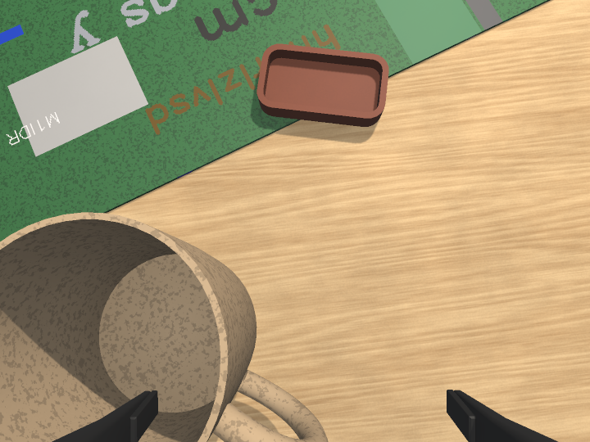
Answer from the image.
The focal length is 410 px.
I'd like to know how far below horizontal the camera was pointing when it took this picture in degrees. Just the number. 80
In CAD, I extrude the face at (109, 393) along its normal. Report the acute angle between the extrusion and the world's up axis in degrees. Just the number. 86
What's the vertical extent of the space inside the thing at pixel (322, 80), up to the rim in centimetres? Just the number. 0.8
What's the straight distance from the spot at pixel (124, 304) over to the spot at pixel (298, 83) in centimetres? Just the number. 14.7
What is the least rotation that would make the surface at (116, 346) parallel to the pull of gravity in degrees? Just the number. 90
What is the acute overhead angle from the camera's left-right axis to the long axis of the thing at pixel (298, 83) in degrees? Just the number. 8
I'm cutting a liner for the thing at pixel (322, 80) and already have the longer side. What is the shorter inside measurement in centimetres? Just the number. 3.0
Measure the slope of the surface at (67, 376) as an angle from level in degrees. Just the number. 88
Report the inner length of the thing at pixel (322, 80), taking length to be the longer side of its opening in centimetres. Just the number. 6.0
